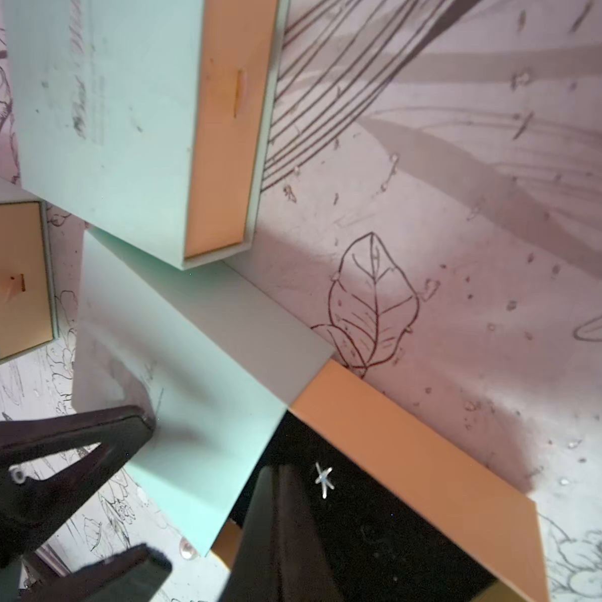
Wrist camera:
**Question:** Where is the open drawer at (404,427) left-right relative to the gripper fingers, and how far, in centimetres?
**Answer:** For the open drawer at (404,427): 3.8 cm right.

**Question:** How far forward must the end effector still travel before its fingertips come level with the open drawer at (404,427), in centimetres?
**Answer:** Around 1.3 cm forward.

